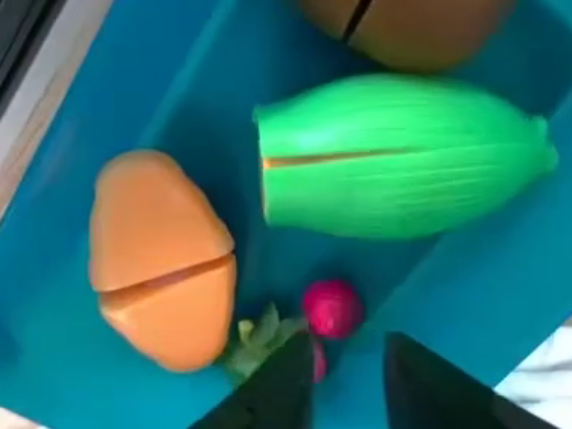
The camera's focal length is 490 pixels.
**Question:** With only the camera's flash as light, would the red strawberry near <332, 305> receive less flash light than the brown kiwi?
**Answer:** yes

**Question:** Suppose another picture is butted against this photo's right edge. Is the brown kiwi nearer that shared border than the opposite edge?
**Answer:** yes

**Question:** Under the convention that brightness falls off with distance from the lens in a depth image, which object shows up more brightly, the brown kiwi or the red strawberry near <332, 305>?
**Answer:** the brown kiwi

